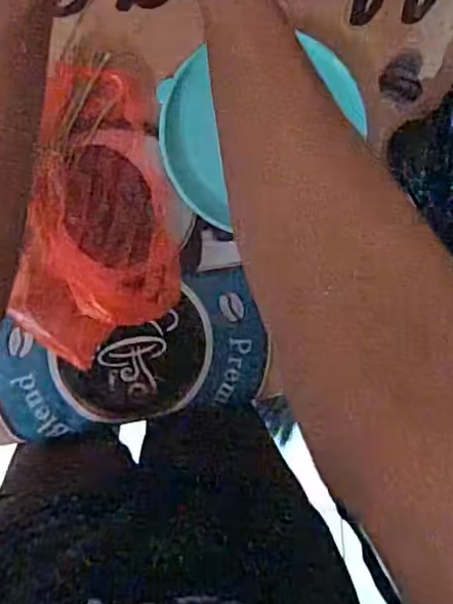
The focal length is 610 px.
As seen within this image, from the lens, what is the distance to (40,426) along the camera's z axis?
576 millimetres

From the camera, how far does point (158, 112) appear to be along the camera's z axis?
0.527m

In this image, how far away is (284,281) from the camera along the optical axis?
27.1 centimetres

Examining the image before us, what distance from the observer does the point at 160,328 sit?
58.0 centimetres

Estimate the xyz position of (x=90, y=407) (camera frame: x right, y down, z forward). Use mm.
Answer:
(-123, 92, 582)

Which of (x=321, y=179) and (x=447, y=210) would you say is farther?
(x=447, y=210)

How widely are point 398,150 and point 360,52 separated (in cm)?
9.9

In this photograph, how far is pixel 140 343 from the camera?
0.582m

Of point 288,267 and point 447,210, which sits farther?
point 447,210

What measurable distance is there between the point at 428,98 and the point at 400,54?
0.166ft

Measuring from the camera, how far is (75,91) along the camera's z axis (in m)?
0.506

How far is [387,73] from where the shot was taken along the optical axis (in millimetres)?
556

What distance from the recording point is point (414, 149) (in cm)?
54.7

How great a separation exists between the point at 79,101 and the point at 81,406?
27.4 cm

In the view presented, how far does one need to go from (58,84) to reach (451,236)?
1.231ft

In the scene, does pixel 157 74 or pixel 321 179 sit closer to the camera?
pixel 321 179

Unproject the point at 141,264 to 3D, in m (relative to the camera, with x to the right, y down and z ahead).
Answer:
(-0.075, -0.035, 0.544)

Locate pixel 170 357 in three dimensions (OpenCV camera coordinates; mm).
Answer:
(-52, 48, 586)

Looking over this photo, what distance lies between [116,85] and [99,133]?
0.045m

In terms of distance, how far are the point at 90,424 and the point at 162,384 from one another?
74 millimetres

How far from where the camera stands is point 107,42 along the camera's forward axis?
1.692 ft
